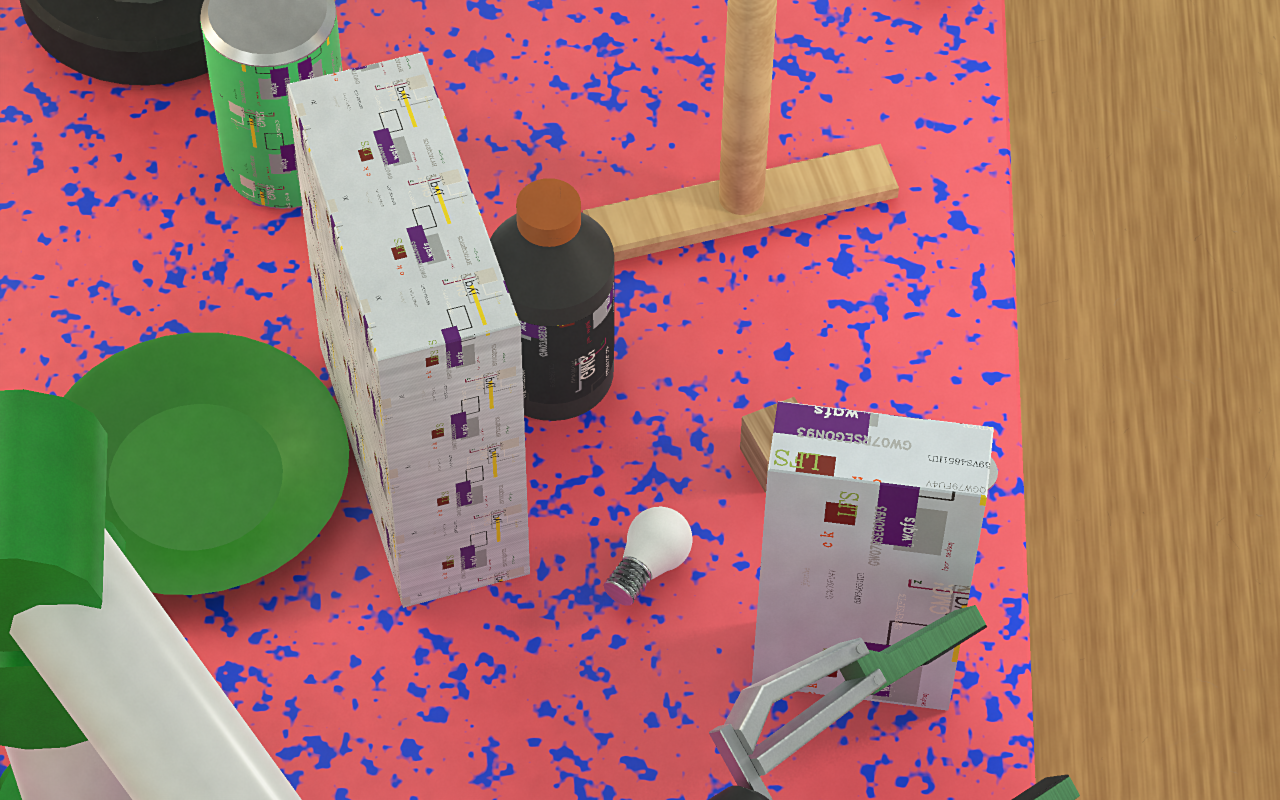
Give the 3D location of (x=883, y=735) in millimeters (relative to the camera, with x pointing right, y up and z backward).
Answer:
(113, -155, -1517)

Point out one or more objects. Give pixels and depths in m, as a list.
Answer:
- plate (214, 457): 1.594 m
- bottle (559, 299): 1.532 m

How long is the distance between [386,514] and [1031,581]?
1.101 metres

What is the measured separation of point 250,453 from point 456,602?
0.131 meters

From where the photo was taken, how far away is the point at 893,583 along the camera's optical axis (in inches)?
56.55

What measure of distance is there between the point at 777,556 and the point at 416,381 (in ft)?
0.576

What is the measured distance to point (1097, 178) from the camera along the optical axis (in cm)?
274.8

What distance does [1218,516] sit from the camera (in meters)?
2.563

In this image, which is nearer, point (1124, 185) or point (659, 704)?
point (659, 704)

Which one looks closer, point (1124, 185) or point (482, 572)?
point (482, 572)

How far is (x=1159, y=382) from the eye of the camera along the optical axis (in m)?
2.633

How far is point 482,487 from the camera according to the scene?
58.53 inches

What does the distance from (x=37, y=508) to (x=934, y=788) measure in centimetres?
47.7

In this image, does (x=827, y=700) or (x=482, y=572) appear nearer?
(x=827, y=700)

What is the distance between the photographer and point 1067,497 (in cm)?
257.2

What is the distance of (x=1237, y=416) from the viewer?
261.6 cm

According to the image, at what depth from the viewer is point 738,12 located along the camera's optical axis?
1542 millimetres

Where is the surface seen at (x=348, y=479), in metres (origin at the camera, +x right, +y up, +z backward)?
(-0.141, -0.039, -1.592)
